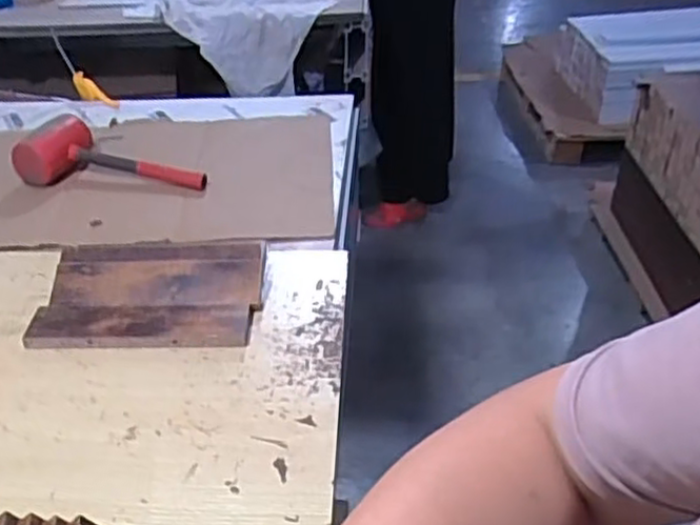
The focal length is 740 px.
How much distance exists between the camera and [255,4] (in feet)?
6.676

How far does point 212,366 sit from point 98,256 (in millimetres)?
239

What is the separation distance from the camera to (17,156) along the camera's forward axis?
3.747 feet

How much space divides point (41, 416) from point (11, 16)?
6.181 ft

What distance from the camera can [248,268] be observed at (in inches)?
33.44

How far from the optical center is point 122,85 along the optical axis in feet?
8.557

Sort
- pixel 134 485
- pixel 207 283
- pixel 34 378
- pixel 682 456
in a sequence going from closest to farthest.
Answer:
pixel 682 456, pixel 134 485, pixel 34 378, pixel 207 283

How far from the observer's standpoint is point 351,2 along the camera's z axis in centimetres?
202.8

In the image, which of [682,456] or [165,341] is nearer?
[682,456]

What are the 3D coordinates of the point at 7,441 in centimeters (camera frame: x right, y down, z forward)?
(-32.9, 17.1, 66.1)

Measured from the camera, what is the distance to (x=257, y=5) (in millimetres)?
2036

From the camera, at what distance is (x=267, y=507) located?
1.971ft

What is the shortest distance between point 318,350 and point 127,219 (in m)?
0.463

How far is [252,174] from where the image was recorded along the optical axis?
1.207m

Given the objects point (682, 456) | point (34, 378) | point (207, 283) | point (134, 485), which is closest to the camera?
point (682, 456)

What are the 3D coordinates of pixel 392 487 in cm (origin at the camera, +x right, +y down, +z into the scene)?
(1.7, 9.8, 31.4)

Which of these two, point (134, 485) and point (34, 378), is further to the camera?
point (34, 378)

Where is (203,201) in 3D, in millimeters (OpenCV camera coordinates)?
(-231, -92, 1135)

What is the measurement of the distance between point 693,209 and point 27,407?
72.00 inches

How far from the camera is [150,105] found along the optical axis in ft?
4.845

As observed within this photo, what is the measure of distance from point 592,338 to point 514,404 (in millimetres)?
2106

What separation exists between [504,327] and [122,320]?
1698 mm
